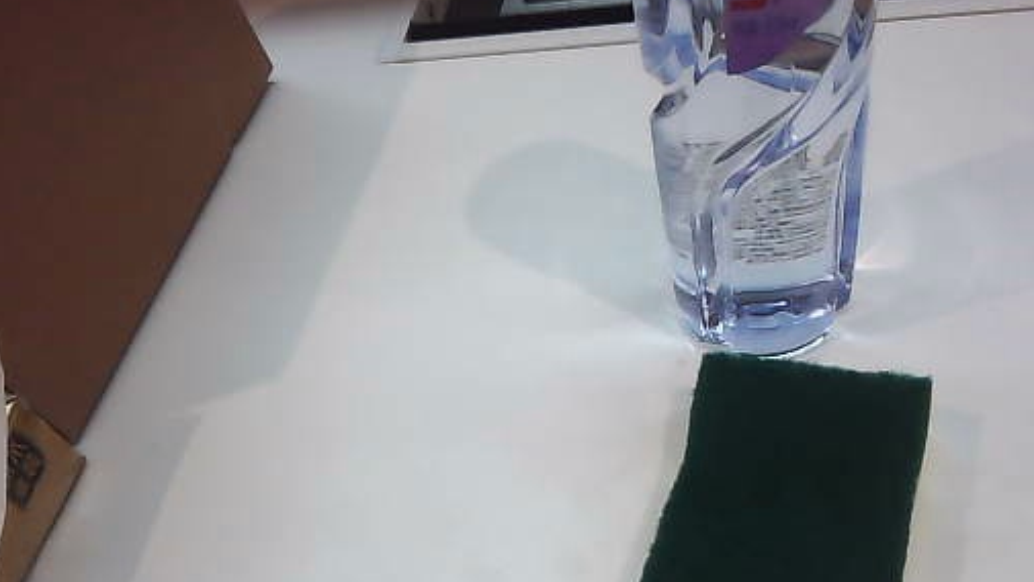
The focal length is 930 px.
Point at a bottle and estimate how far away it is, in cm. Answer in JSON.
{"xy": [754, 21], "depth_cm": 21.9}
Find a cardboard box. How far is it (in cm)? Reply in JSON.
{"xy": [58, 93], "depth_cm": 35.8}
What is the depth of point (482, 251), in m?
0.39
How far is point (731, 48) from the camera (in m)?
0.23
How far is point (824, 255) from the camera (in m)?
0.29
